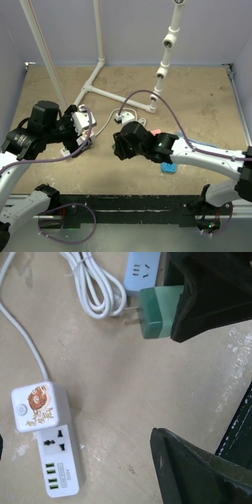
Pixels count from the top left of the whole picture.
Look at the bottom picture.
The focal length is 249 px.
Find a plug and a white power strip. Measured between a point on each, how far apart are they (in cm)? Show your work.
Plug: pixel (159, 312), depth ≈ 21.4 cm
White power strip: pixel (46, 436), depth ≈ 35.6 cm
Gap across the image ≈ 18.2 cm
Depth gap = 35.6 − 21.4 = 14.2 cm
Straight-line distance = √(gap across the image² + depth gap²) = √(18.2² + 14.2²) = 23.1 cm
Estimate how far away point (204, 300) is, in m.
0.17
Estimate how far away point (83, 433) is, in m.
0.38
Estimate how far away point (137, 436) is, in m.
0.37
